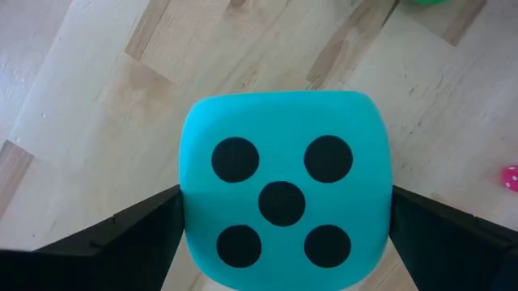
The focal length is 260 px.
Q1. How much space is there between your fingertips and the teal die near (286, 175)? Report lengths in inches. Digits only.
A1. 0.8

